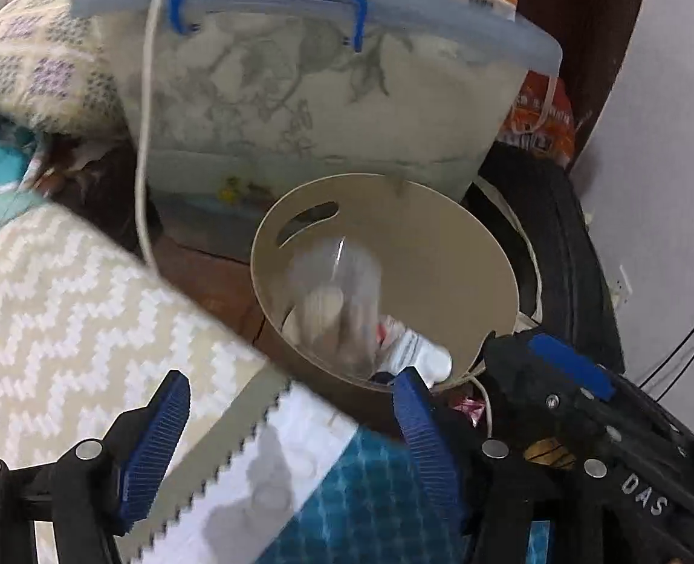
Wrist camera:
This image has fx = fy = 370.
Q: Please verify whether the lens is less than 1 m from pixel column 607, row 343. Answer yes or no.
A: yes
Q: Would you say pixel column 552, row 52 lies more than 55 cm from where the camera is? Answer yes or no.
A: no
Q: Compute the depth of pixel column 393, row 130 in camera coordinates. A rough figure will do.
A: Maybe 0.31 m.
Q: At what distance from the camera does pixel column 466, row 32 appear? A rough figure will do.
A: About 0.23 m.
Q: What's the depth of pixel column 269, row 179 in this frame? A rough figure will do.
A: Roughly 0.37 m.
